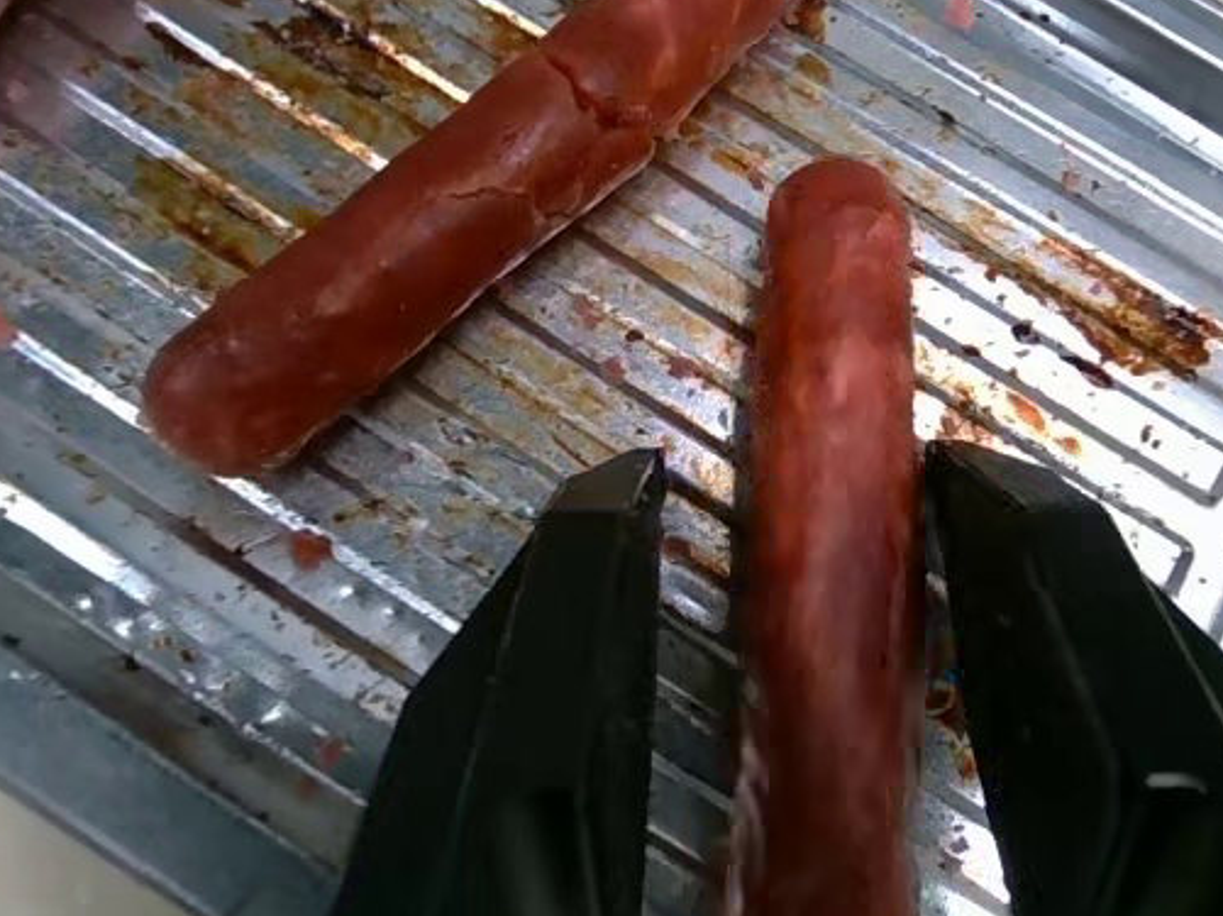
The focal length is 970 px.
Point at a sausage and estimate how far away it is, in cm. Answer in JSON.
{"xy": [821, 907], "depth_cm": 7.9}
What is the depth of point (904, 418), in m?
0.099
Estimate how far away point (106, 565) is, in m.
0.103
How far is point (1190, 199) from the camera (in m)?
0.134
